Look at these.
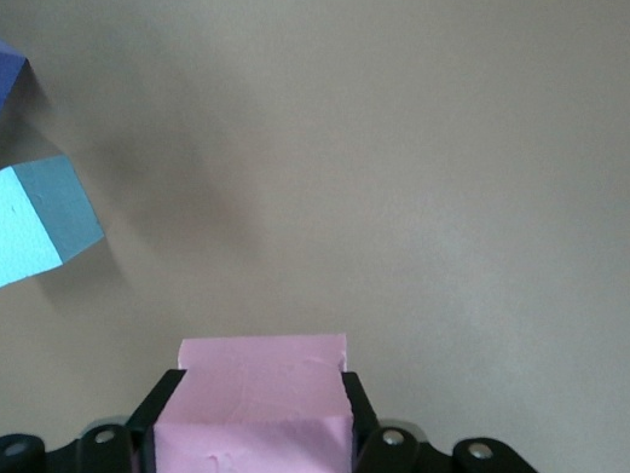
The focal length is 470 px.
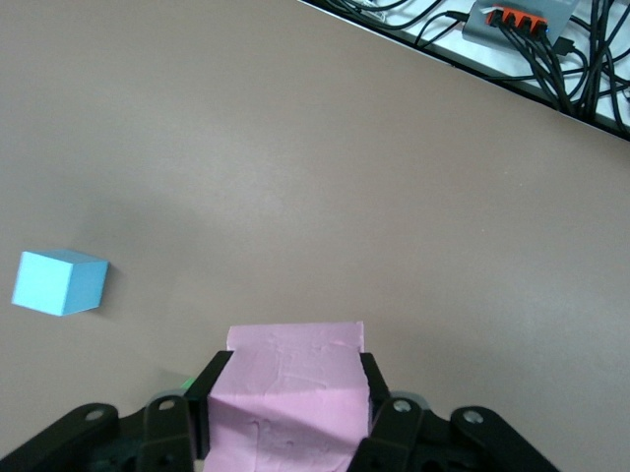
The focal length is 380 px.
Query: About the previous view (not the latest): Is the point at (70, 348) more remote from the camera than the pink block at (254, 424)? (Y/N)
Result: Y.
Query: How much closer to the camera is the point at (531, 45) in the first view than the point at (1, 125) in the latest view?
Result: 18.5 cm.
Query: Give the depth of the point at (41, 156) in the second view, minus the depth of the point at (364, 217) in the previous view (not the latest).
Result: 15.6 cm.
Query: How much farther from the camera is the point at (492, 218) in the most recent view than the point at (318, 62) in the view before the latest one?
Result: 13.1 cm.
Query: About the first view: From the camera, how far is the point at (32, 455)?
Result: ~10.3 cm.
